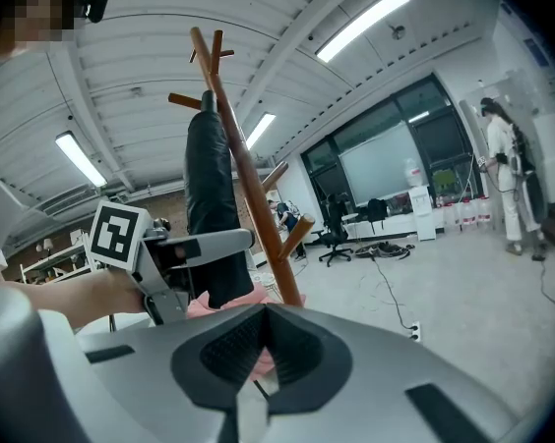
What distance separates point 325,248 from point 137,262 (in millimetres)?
3441

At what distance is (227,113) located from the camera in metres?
0.212

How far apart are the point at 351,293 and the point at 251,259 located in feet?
6.826

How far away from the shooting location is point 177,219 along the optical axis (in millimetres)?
2721

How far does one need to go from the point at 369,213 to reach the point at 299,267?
67.70 inches

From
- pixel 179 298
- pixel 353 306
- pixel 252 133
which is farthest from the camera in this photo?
pixel 252 133

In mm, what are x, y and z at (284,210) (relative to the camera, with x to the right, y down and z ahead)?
(144, -211, 2872)

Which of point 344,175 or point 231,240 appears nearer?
point 231,240

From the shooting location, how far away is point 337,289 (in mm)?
1600

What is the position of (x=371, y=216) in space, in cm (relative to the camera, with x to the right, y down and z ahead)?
(182.4, -11.0, 264.7)

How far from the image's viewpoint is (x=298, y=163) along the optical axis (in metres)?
3.522

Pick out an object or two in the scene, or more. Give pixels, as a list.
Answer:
- person (502, 169)

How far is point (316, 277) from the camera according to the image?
82.20 inches

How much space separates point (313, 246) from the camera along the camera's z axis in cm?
377.6

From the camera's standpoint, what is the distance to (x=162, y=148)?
6.050 feet

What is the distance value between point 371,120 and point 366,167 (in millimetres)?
933

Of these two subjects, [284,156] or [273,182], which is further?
[284,156]

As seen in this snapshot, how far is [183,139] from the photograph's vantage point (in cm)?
192.6
